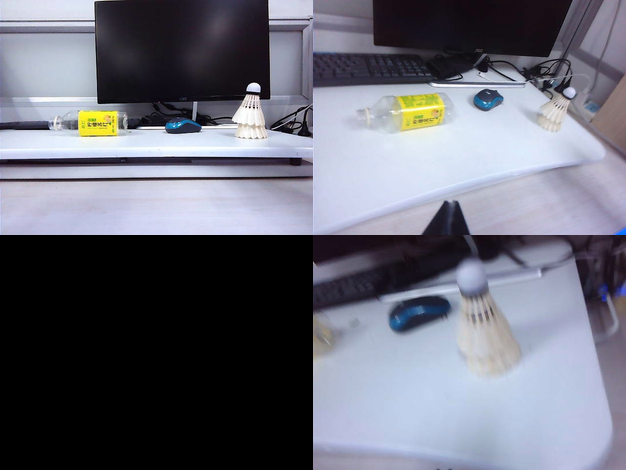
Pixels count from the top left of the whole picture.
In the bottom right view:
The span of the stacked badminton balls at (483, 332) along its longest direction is 10.8 cm.
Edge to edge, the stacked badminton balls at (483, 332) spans 4.5 cm.
